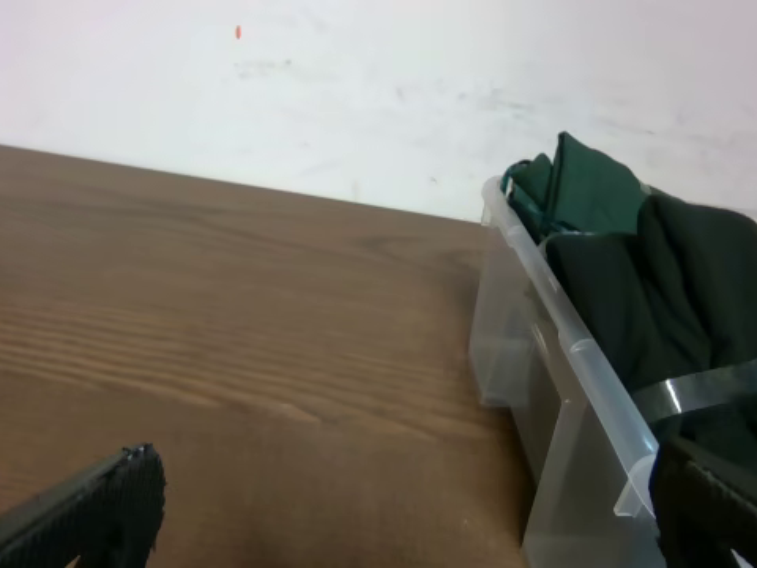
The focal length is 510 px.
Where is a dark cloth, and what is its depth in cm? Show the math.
Location: (579, 194)
Opposite edges: (514, 190), (635, 179)
Span in the image = √((635 − 514)² + (190 − 179)²) = 121 px
Actual span ≈ 7.4 cm
Depth = focal length × actual span / span in the image = 510 × 7.4 / 121 = 31.2 cm
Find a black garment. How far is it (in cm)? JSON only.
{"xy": [693, 298], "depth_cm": 19.6}
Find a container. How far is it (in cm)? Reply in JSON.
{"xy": [584, 458], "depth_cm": 20.6}
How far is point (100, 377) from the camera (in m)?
0.325
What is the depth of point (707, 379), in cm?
19.5
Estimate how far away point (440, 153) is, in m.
0.581
